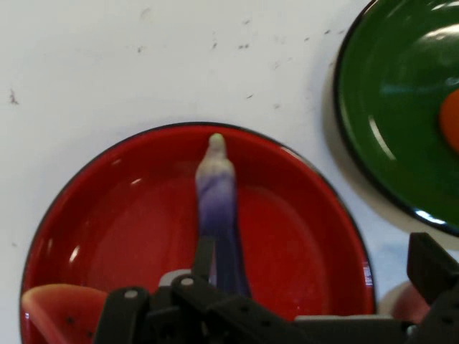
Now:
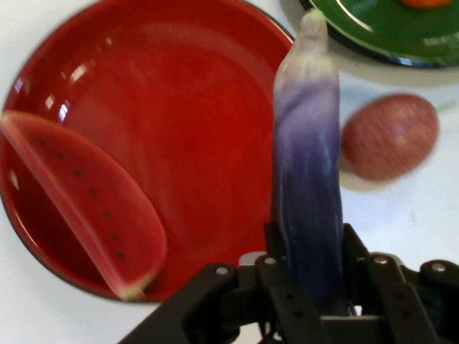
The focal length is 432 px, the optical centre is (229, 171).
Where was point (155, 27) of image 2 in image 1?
[195, 161]
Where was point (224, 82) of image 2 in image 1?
[262, 224]
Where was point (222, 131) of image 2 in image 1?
[257, 280]
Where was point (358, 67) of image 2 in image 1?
[409, 224]
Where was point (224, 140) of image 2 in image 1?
[258, 290]
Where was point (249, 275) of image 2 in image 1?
on the gripper
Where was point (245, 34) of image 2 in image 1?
[288, 181]
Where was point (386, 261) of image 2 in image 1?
on the gripper
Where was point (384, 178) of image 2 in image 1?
out of view
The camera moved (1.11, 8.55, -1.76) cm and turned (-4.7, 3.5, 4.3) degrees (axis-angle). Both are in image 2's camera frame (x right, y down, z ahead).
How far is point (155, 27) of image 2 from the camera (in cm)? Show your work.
Match in image 1: (195, 161)
Lens distortion: small
With the camera's turn undone = (195, 161) rotated by (4.7, -3.5, -4.3) degrees = (166, 129)
Parallax in y = 129 - 27 = 102 px
Pixels from centre = 129 - 171 = -42 px
Depth = (focal length * move down - pixels from centre * move ahead) / parallax = (432 * 8.55 - (-42) * (-1.76)) / 102 = (3693.6 - 73.92) / 102 = 3619.68 / 102 = 35.5 cm
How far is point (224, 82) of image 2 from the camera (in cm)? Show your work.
Match in image 1: (262, 224)
Lens distortion: small
With the camera's turn undone = (262, 224) rotated by (4.7, -3.5, -4.3) degrees = (238, 187)
Parallax in y = 187 - 82 = 105 px
Pixels from centre = 187 - 171 = 16 px
Depth = (focal length * move down - pixels from centre * move ahead) / parallax = (432 * 8.55 - 16 * (-1.76)) / 105 = (3693.6 - (-28.16)) / 105 = 3721.76 / 105 = 35.4 cm
